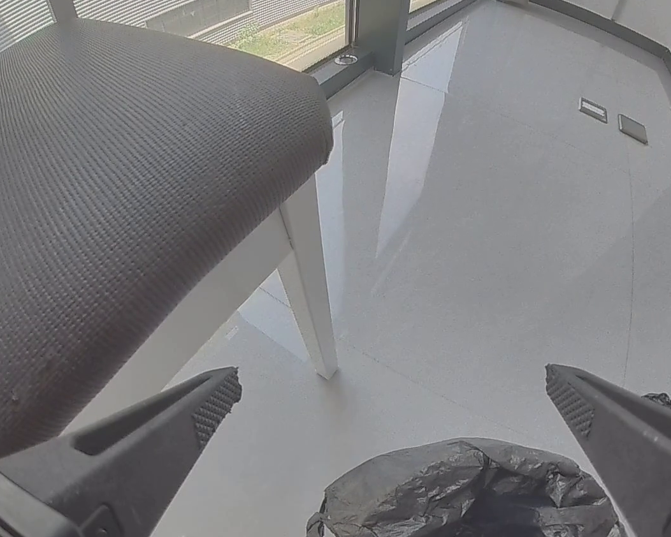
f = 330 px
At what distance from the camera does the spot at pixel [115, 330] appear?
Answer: 85 mm
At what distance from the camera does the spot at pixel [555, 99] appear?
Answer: 901 mm
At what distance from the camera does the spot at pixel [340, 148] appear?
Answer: 765 mm
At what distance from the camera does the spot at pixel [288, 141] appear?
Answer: 112 mm
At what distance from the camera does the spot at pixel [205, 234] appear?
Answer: 98 mm
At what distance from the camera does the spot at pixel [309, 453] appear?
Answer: 450 mm
